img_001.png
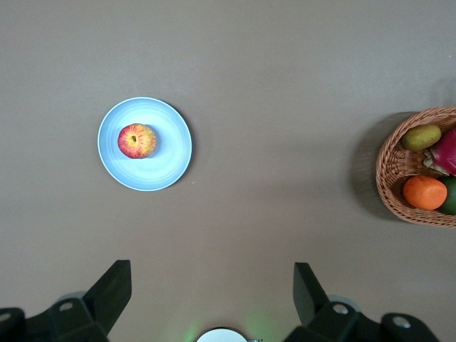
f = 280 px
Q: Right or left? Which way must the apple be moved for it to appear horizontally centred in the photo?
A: Right
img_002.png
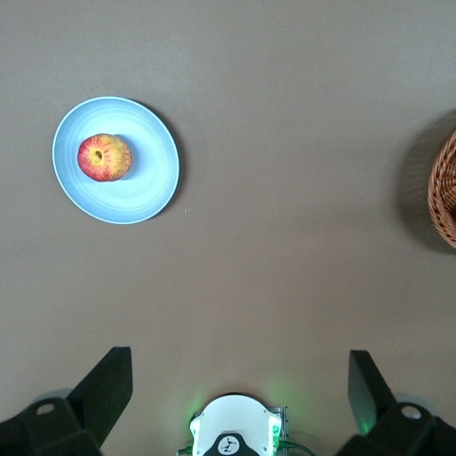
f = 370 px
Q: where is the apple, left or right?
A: Left
